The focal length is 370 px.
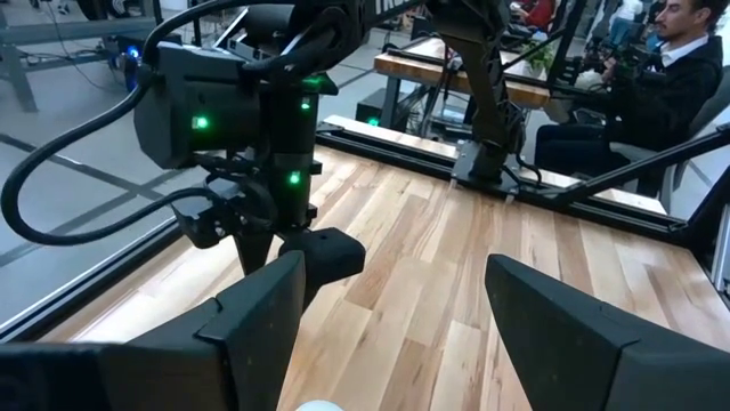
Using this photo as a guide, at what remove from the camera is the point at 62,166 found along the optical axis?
2105mm

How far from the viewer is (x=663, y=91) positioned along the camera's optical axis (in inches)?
68.19

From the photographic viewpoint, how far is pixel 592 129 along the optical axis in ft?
6.48

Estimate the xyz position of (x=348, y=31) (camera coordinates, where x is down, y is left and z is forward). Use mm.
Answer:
(-127, 14, 264)

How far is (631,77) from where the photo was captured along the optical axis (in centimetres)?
172.5

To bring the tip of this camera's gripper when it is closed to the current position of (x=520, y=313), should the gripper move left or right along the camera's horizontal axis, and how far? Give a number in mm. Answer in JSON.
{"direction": "right", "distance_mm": 27}

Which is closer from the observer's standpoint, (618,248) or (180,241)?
(180,241)

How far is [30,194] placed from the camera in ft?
6.07

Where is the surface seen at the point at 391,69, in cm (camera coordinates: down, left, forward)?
(-63.0, -10.9, 167.0)

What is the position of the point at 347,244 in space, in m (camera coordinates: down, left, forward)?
(0.028, 0.015, 0.282)

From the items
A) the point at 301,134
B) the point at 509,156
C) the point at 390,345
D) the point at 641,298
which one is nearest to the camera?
the point at 301,134

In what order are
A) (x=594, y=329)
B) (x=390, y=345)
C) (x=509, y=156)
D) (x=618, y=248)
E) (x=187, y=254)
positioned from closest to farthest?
(x=594, y=329) < (x=390, y=345) < (x=187, y=254) < (x=618, y=248) < (x=509, y=156)

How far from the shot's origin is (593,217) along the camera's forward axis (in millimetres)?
667

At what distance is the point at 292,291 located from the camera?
91 mm

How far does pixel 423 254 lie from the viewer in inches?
20.75

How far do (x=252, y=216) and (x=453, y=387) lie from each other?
0.25 metres

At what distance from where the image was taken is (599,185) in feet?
2.11

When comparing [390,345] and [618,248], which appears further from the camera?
[618,248]

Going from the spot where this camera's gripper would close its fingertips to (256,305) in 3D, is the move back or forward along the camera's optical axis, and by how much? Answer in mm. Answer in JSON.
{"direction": "back", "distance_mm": 39}

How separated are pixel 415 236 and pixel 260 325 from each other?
0.50m

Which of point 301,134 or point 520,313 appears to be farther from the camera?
point 301,134

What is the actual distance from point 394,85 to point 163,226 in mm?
1482

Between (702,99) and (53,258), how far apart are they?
295.6 cm

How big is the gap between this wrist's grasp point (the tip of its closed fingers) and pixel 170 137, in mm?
184

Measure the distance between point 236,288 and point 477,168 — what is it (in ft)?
2.21

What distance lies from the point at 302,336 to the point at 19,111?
3344 millimetres

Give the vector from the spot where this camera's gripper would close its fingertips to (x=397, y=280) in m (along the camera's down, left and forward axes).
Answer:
(0.073, -0.028, 0.365)
